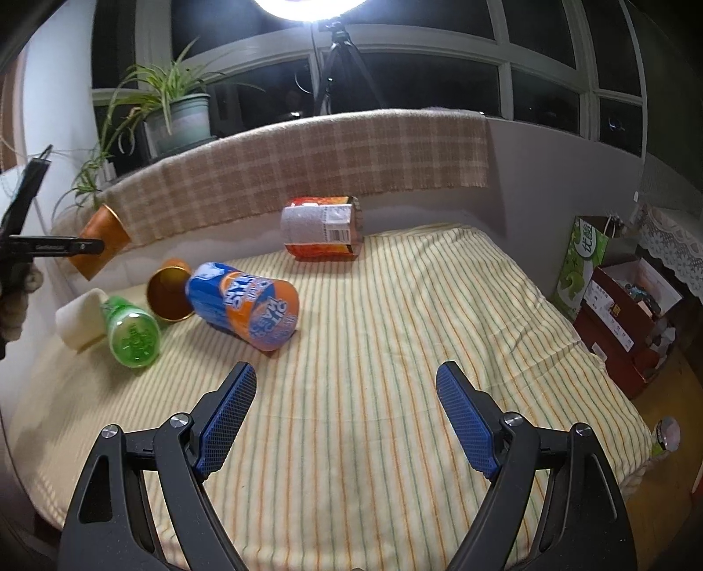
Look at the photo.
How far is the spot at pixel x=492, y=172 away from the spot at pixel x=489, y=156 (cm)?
3.1 centimetres

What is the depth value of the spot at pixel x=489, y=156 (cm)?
37.5 centimetres

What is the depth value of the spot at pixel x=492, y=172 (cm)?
39.3 centimetres

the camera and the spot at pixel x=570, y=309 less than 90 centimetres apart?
Yep

